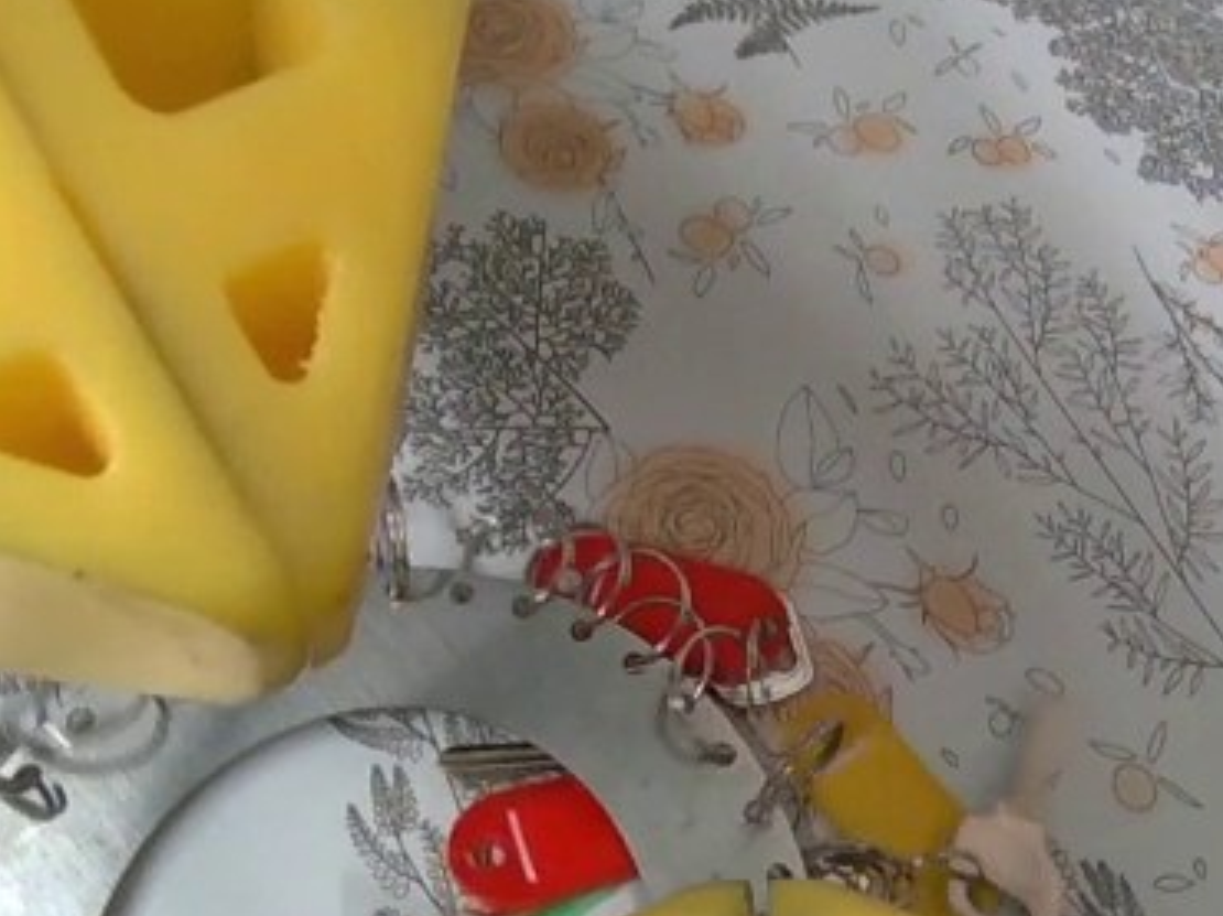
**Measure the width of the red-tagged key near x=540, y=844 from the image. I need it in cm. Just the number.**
2.8

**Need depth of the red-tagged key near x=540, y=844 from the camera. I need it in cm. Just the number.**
21.5

